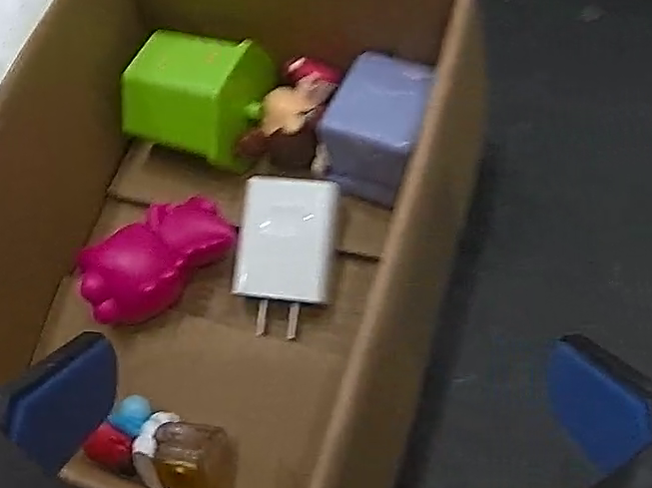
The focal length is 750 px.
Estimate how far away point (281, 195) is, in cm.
28.8
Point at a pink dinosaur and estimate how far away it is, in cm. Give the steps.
Pixel: (135, 272)
Opposite edges: (88, 303), (222, 216)
Size in the image = √((222 − 88)² + (303 − 216)²) = 160 px
True size ≈ 6.2 cm
Depth = focal length × true size / size in the image = 750 × 6.2 / 160 = 29.1 cm
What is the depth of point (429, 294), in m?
0.25
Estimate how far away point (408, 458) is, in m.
0.26
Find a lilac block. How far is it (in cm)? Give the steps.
Pixel: (372, 120)
Opposite edges: (349, 192), (393, 58)
Size in the image = √((393 − 349)² + (192 − 58)²) = 141 px
True size ≈ 5.6 cm
Depth = focal length × true size / size in the image = 750 × 5.6 / 141 = 29.8 cm
